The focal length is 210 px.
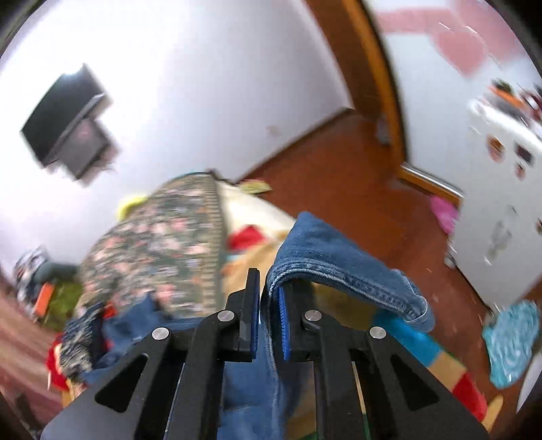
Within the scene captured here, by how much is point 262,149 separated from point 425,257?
1.410 metres

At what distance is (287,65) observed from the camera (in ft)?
4.400

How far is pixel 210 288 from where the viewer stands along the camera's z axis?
0.382 m

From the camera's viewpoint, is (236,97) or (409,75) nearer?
(409,75)

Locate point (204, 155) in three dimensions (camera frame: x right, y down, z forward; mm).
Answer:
(-454, -513, 1465)

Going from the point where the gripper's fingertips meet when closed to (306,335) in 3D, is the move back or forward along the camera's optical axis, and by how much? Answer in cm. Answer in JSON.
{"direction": "back", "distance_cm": 6.0}

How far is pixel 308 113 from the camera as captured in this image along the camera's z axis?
1647 millimetres

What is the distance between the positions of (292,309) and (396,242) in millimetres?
893

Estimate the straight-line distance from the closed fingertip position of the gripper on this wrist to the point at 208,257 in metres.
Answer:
0.353

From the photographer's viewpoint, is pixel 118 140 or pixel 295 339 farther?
pixel 118 140

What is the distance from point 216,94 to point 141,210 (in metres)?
1.008

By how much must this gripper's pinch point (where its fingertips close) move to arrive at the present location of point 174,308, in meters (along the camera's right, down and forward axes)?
(-0.188, 0.138, 0.252)

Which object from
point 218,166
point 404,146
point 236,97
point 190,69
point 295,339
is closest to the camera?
point 295,339

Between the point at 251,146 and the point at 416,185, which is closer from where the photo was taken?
the point at 416,185

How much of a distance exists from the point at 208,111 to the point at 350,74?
1.217m

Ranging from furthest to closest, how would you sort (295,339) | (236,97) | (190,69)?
(236,97), (190,69), (295,339)

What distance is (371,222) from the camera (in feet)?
2.995

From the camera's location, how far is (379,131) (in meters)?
1.127

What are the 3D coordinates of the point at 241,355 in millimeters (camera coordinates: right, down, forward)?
(-9, 48, 64)

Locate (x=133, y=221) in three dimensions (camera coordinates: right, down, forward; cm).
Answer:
(-56.2, -1.2, 77.5)

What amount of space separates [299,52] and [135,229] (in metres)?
1.774

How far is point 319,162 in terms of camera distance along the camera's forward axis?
1.427 metres

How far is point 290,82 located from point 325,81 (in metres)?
0.386

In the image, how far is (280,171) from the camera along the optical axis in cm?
158.3

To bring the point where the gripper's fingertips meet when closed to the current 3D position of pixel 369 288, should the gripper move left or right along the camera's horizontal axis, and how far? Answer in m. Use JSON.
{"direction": "right", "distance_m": 0.059}

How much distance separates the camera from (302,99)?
1.555m

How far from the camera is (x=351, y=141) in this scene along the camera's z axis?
1.431 meters
